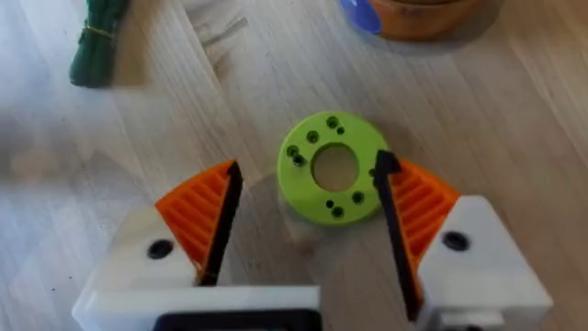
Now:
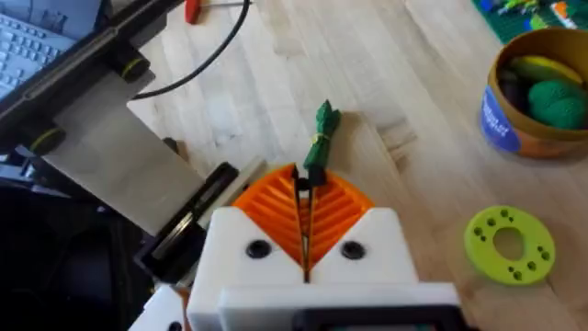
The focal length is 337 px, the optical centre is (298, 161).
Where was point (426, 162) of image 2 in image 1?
[259, 60]
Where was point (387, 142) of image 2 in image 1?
[202, 34]
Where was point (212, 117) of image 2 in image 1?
out of view
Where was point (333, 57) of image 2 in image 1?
out of view
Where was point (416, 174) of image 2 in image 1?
[243, 80]
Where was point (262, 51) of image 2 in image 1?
out of view
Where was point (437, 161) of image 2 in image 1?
[275, 58]
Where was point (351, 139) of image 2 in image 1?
[149, 33]
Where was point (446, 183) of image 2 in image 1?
[285, 90]
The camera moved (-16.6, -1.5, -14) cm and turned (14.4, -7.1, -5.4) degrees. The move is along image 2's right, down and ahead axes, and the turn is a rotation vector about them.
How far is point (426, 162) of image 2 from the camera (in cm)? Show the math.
Same point in image 1: (259, 60)
Lens distortion: small
With the camera's turn undone = (259, 60) rotated by (-14.4, 7.1, 5.4) degrees = (307, 147)
Shift in x = 307 - 426 = -119 px
Pixels from centre = 307 - 298 = 9 px
Depth = (focal length · move right - pixels from centre · move ahead) / shift = (337 · (-16.6) - 9 · (-14)) / (-119) = (-5594.2 - (-126)) / (-119) = -5468.2 / (-119) = 46.0 cm
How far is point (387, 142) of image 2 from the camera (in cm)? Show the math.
Same point in image 1: (202, 34)
Lens distortion: small
With the camera's turn undone = (202, 34) rotated by (-14.4, 7.1, 5.4) degrees = (258, 120)
Shift in x = 258 - 387 = -129 px
Pixels from centre = 258 - 298 = -40 px
Depth = (focal length · move right - pixels from centre · move ahead) / shift = (337 · (-16.6) - (-40) · (-14)) / (-129) = (-5594.2 - 560) / (-129) = -6154.2 / (-129) = 47.7 cm
